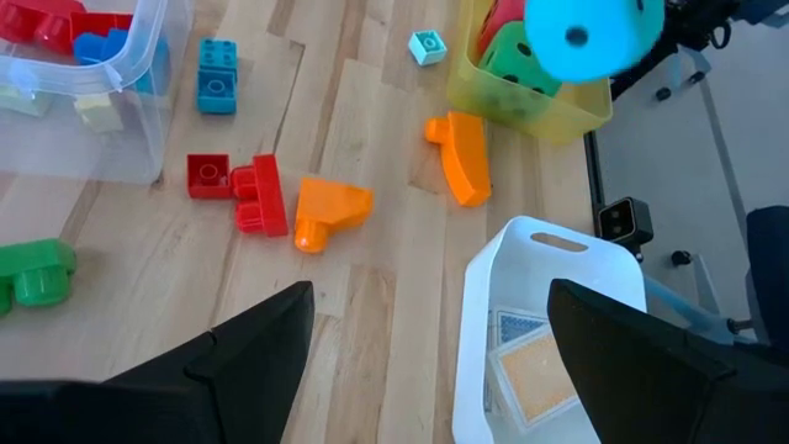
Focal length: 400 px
Q1. If you crop this photo from the top edge downward, is the orange block at pixel (456, 131) the last of the two to be cut away, compared with the red die at pixel (494, 22)?
A1. yes

Q2. If you faced the camera, which of your ears, left or right, would be nearer to the yellow tray at pixel (560, 117)?
A2. left

Q3. If a tag for the gripper must sit beside it facing the green die at pixel (511, 62), should it go on the gripper's right or left side?
A3. right

Q4. In the camera's view, which way, left or right, should the orange block at pixel (456, 131) be pushed to move it toward the gripper?
A4. left

